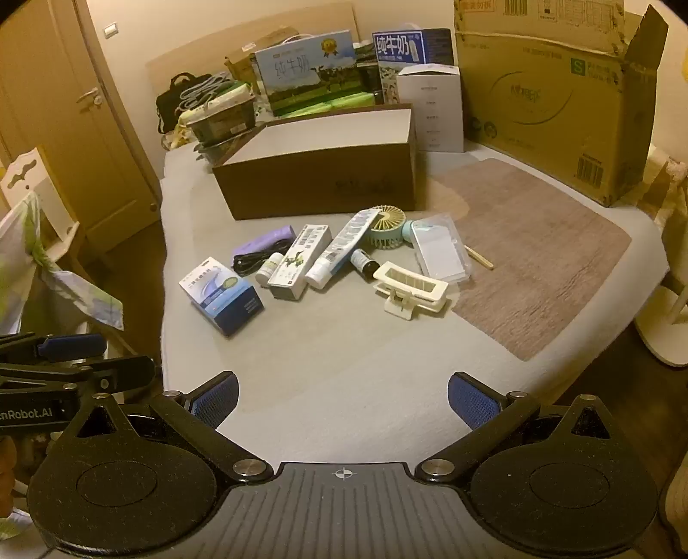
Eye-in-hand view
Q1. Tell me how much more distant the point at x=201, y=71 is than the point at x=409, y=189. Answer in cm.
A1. 90.0 centimetres

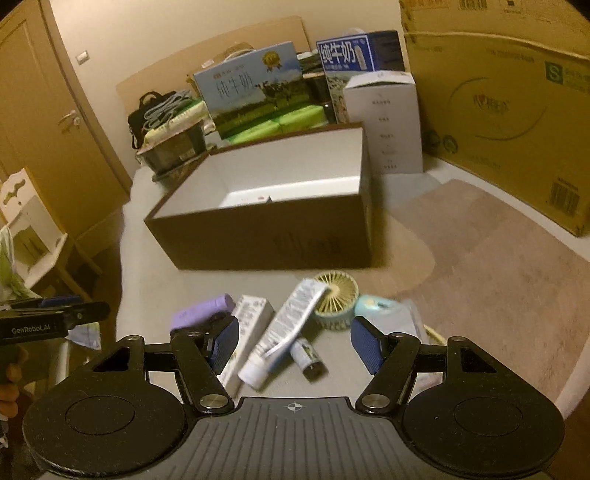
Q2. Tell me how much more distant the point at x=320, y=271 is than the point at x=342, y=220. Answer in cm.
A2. 7.0 centimetres

